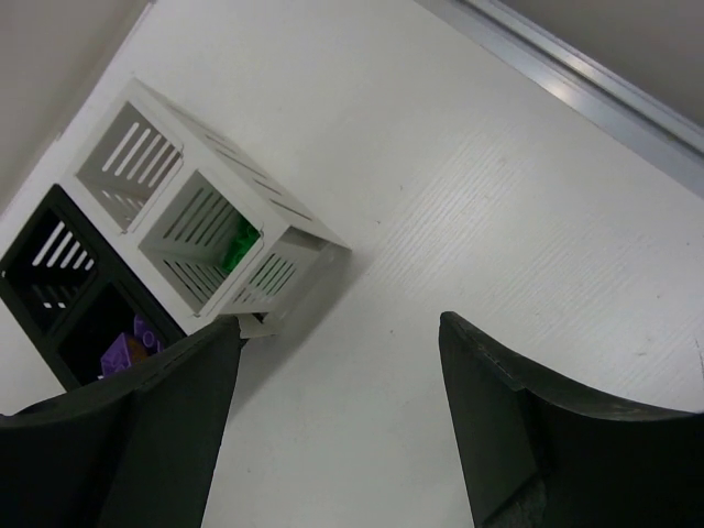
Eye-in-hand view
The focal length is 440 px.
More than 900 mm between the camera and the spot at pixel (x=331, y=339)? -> No
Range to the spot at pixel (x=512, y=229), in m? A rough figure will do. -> 0.36 m
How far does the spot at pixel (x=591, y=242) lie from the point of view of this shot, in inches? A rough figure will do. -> 13 in
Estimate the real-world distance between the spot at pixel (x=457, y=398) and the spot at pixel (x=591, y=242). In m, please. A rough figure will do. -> 0.28 m
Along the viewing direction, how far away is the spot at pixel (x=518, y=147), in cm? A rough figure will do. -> 37 cm
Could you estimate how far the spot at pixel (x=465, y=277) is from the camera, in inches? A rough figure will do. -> 15 in
